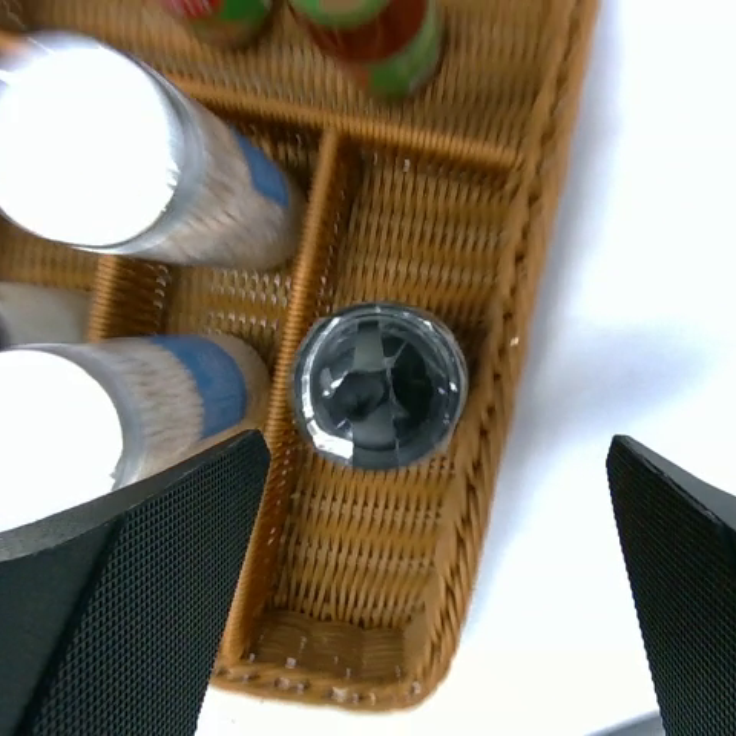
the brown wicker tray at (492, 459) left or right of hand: right
